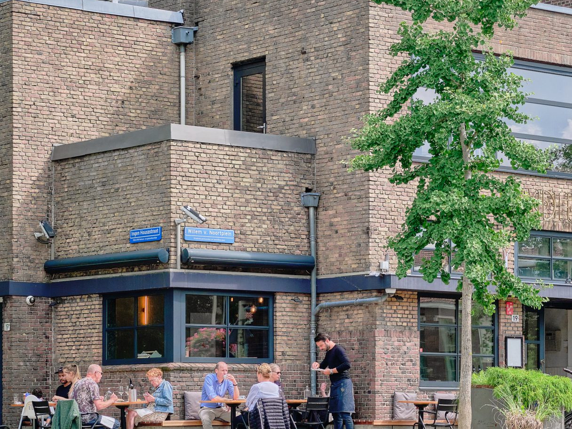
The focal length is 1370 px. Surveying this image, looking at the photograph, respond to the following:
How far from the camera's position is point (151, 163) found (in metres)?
22.3

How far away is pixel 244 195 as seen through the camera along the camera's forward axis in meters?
22.7

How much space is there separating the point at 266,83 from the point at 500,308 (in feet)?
19.0

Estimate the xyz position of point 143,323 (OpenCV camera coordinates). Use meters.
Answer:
(-2.31, 1.77, 22.42)

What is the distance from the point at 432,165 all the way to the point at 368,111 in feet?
14.2

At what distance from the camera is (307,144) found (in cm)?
2347

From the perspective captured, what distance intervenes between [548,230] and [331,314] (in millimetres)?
4406

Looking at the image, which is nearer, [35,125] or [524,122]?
[524,122]

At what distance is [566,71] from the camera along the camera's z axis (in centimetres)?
2489

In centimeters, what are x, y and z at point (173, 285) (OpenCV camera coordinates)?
(-176, 111, 2163)

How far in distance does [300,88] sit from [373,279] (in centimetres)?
386

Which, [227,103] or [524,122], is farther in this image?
[227,103]

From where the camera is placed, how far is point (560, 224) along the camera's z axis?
2450cm

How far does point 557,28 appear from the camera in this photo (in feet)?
81.1

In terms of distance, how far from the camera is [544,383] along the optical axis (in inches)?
680

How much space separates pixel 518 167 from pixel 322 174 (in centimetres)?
546

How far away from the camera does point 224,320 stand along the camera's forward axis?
2240 cm

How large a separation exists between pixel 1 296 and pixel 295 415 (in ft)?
19.0

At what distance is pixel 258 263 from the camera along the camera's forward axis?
73.7 ft

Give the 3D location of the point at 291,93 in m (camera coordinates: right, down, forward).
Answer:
(0.09, -2.13, 24.11)
